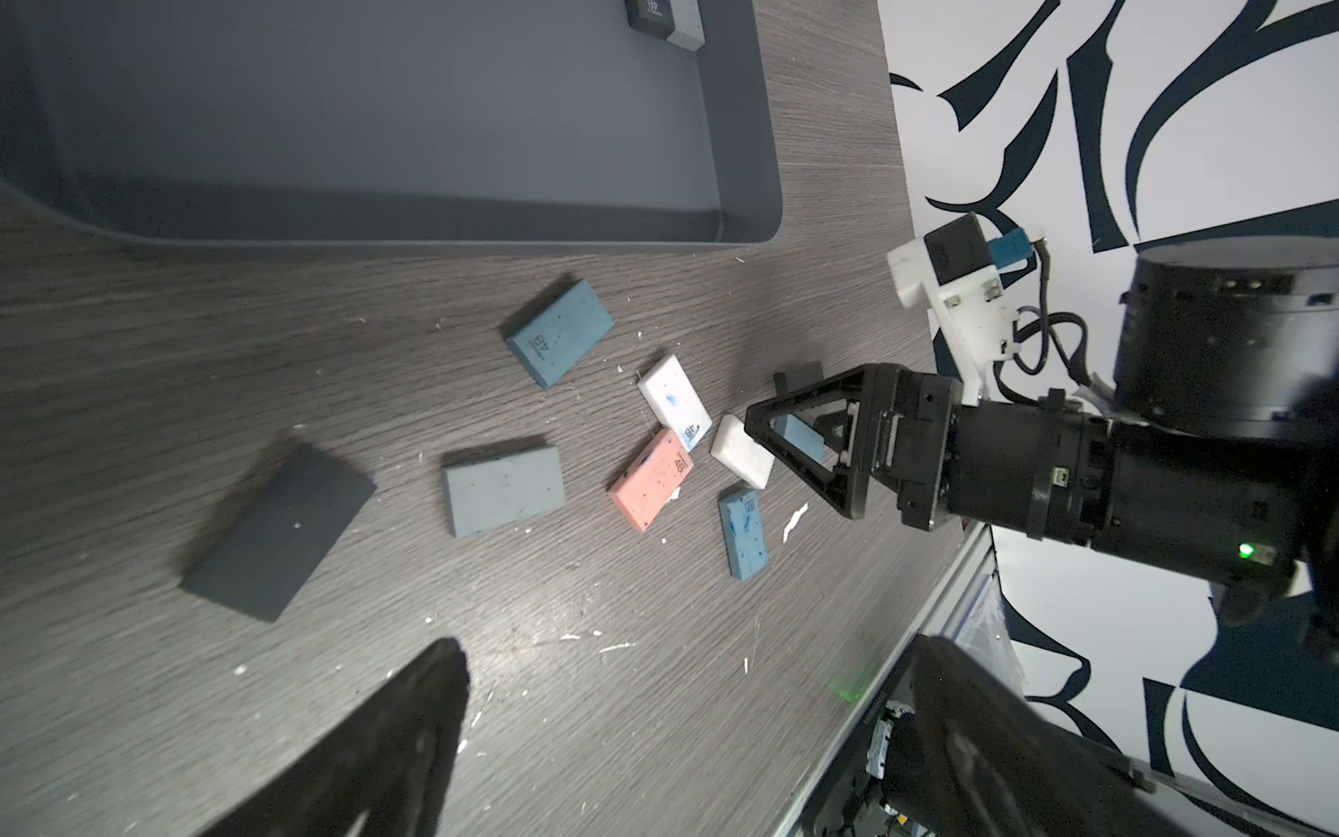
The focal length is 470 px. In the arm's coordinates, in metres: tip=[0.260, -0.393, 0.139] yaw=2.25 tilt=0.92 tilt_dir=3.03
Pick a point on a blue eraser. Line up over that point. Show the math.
Blue eraser: at (558, 340)
Going straight down, the gripper lands at: (471, 571)
Error right in the picture ≈ 0.028 m
Error up in the picture ≈ 0.090 m
Picture right, in the arm's axes = (cos(yaw), sin(yaw)) = (cos(2.25), sin(2.25)) = (-0.628, 0.778)
Picture up, in the arm's axes = (-sin(yaw), cos(yaw)) = (-0.778, -0.628)
Move = error right * picture right + error up * picture up = 0.028 * (-0.628, 0.778) + 0.090 * (-0.778, -0.628) = (-0.088, -0.035) m
Target = tip + move = (0.260, -0.393) + (-0.088, -0.035) = (0.172, -0.428) m
Length of the move = sqrt((-0.088)^2 + (-0.035)^2) = 0.095 m
Lined up to begin with (within 0.02 m)? 0.095 >= 0.02, so no
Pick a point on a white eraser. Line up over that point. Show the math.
White eraser: at (674, 402)
Going straight down, the gripper lands at: (471, 571)
Error right in the picture ≈ 0.097 m
Error up in the picture ≈ 0.071 m
Picture right, in the arm's axes = (cos(yaw), sin(yaw)) = (cos(2.25), sin(2.25)) = (-0.628, 0.778)
Picture up, in the arm's axes = (-sin(yaw), cos(yaw)) = (-0.778, -0.628)
Move = error right * picture right + error up * picture up = 0.097 * (-0.628, 0.778) + 0.071 * (-0.778, -0.628) = (-0.116, 0.031) m
Target = tip + move = (0.260, -0.393) + (-0.116, 0.031) = (0.144, -0.362) m
Length of the move = sqrt((-0.116)^2 + 0.031^2) = 0.120 m
Lined up to begin with (within 0.02 m)? 0.120 >= 0.02, so no
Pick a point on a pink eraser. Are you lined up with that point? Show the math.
Pink eraser: at (653, 478)
Going straight down, the gripper lands at: (471, 571)
Error right in the picture ≈ 0.083 m
Error up in the picture ≈ 0.033 m
Picture right, in the arm's axes = (cos(yaw), sin(yaw)) = (cos(2.25), sin(2.25)) = (-0.628, 0.778)
Picture up, in the arm's axes = (-sin(yaw), cos(yaw)) = (-0.778, -0.628)
Move = error right * picture right + error up * picture up = 0.083 * (-0.628, 0.778) + 0.033 * (-0.778, -0.628) = (-0.078, 0.044) m
Target = tip + move = (0.260, -0.393) + (-0.078, 0.044) = (0.182, -0.349) m
Length of the move = sqrt((-0.078)^2 + 0.044^2) = 0.090 m
Lined up (within 0.02 m)? 0.090 >= 0.02, so no
